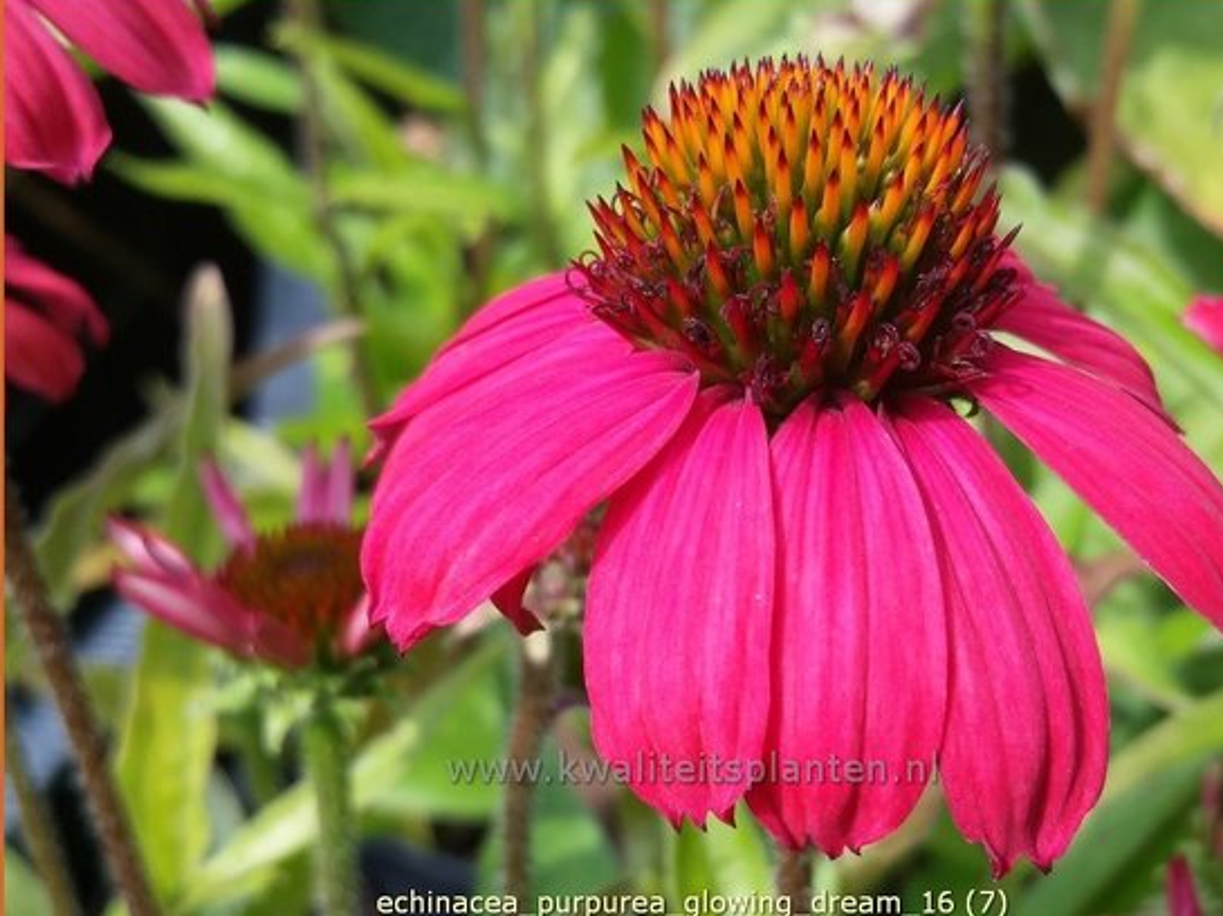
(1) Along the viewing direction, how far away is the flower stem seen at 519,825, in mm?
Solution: 286 mm.
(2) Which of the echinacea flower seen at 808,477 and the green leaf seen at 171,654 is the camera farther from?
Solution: The green leaf.
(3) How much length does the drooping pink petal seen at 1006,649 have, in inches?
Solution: 1.4 in.
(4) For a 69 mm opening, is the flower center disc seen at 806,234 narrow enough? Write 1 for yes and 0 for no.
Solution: 1
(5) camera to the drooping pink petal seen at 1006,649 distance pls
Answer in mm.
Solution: 206 mm.
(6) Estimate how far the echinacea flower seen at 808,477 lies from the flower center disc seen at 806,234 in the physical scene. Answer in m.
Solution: 0.025 m.
